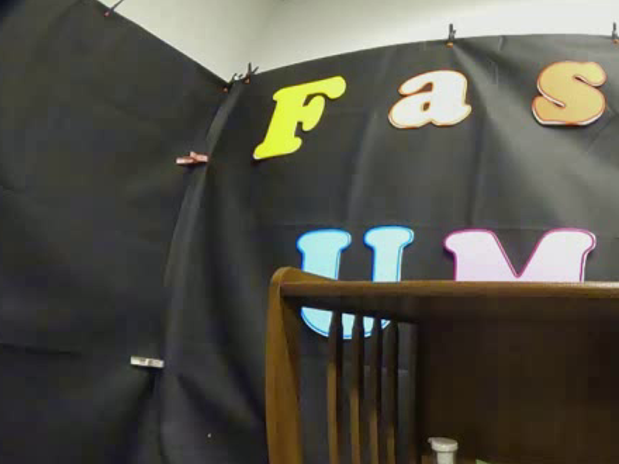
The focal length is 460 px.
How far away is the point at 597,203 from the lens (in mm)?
923

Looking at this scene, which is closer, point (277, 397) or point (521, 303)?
point (521, 303)

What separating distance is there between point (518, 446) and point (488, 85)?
1.12 meters

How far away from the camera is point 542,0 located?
4.544ft

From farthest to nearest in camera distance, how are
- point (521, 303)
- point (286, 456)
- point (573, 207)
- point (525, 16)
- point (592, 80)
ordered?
point (525, 16) → point (592, 80) → point (573, 207) → point (286, 456) → point (521, 303)

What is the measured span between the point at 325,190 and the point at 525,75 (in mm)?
677

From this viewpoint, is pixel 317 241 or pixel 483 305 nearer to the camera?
pixel 483 305

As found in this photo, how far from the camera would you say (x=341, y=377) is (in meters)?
0.47

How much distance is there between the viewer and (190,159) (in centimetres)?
150.9

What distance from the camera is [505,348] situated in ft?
1.95

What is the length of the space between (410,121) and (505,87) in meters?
0.29

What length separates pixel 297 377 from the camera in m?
0.41

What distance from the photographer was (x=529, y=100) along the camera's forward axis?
1144 mm

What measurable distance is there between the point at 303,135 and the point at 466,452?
44.70 inches

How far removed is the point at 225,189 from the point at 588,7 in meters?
1.39

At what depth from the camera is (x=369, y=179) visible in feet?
4.08

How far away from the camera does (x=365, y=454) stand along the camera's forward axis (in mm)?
506

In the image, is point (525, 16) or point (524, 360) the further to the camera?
point (525, 16)

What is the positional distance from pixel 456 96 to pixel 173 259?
0.98 metres

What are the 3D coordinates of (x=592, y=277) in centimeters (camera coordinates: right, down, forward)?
(60.7, 10.0, 85.5)

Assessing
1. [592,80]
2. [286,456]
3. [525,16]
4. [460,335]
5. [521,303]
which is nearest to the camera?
[521,303]

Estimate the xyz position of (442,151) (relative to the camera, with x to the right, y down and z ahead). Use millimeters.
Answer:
(332, -249, 1187)

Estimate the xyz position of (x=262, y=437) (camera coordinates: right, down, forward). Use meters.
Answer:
(-0.173, 0.592, 1.139)
